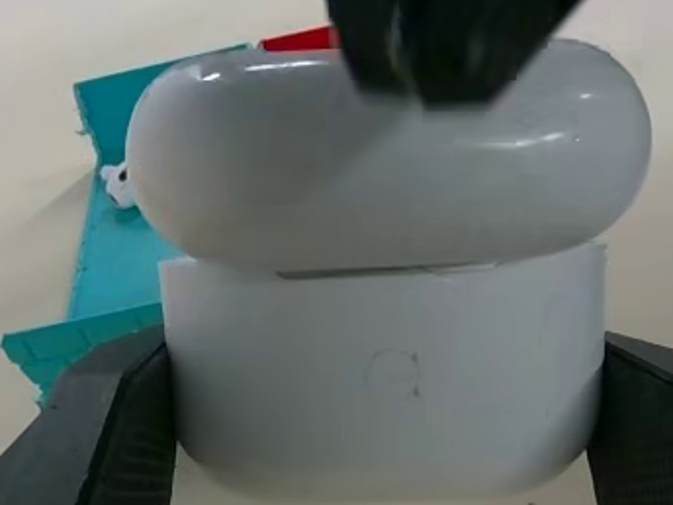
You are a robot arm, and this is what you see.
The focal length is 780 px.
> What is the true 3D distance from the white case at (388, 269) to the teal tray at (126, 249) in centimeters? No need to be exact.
23
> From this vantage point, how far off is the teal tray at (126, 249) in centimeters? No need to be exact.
29
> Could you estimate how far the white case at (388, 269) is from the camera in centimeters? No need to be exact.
8
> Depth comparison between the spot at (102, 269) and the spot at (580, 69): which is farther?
spot at (102, 269)
